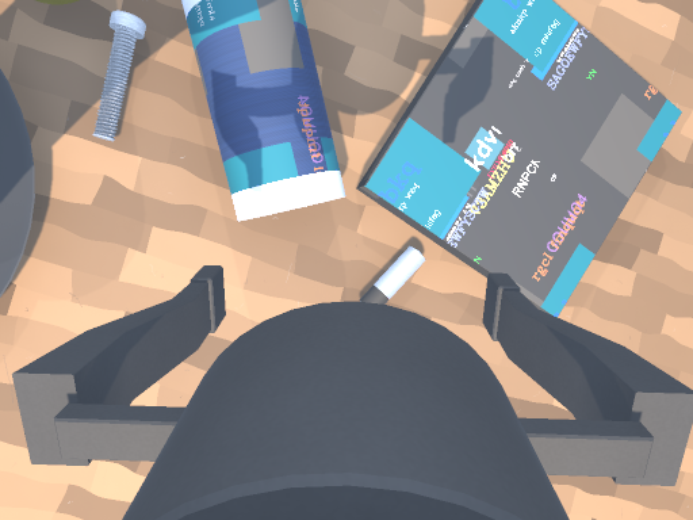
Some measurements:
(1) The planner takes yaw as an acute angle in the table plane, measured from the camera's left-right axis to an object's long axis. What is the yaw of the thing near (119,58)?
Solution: ~77°
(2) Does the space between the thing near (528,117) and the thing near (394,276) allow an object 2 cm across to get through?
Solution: No
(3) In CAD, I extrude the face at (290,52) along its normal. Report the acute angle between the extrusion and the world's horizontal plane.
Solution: ~60°
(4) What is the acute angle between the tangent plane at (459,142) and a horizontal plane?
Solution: ~0°
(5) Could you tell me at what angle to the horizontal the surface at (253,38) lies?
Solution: ~3°
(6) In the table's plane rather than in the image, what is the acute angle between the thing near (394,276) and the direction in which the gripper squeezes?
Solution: ~47°
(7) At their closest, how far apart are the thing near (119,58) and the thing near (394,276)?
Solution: ~18 cm
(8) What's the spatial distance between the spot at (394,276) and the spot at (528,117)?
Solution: ~13 cm
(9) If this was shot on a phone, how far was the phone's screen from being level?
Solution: ~12°
